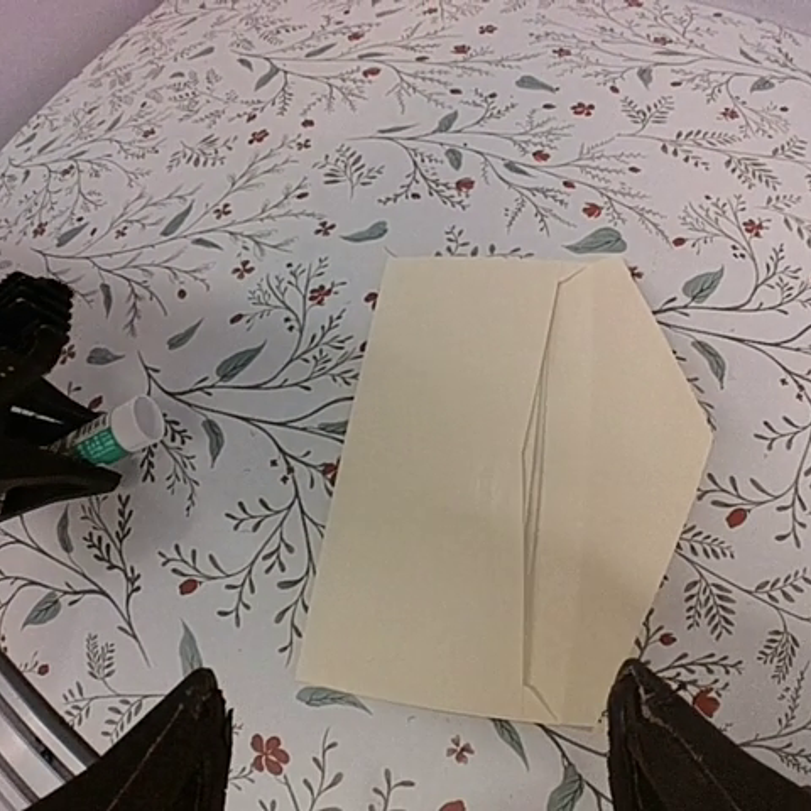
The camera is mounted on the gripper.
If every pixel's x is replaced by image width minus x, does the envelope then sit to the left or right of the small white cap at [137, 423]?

left

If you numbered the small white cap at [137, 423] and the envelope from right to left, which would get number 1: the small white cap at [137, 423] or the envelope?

the envelope

